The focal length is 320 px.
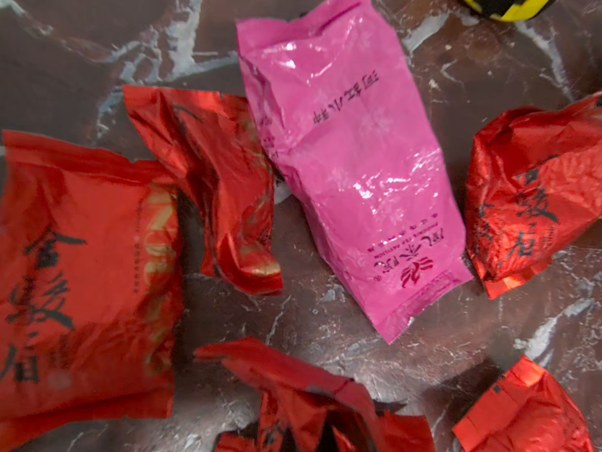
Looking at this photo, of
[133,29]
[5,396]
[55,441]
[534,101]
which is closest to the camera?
[5,396]

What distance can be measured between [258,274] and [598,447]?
0.224 metres

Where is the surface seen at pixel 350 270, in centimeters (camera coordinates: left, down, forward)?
(-2.0, 1.8, 13.2)

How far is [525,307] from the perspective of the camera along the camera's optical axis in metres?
0.174

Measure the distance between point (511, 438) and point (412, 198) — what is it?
0.114 metres

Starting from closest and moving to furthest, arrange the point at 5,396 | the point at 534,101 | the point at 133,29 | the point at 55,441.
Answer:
the point at 5,396 < the point at 55,441 < the point at 133,29 < the point at 534,101

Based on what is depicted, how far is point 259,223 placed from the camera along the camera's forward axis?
0.119 metres

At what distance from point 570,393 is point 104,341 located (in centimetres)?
23.4

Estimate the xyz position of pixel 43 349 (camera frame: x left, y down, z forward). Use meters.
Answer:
(0.078, 0.036, 0.097)

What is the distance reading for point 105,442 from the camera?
126mm

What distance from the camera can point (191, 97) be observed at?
13.0 cm

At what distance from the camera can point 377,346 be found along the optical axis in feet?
0.504

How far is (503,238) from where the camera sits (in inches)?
5.91

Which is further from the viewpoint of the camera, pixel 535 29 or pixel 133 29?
pixel 535 29

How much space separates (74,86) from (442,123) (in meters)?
0.172

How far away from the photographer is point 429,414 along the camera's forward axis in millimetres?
156

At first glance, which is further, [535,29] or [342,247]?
[535,29]

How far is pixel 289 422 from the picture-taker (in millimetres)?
76

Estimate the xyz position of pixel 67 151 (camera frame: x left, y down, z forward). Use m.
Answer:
(0.081, -0.024, 0.116)

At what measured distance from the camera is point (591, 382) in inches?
6.98

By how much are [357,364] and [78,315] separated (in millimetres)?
115

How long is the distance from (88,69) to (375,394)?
185 millimetres

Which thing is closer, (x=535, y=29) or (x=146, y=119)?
(x=146, y=119)
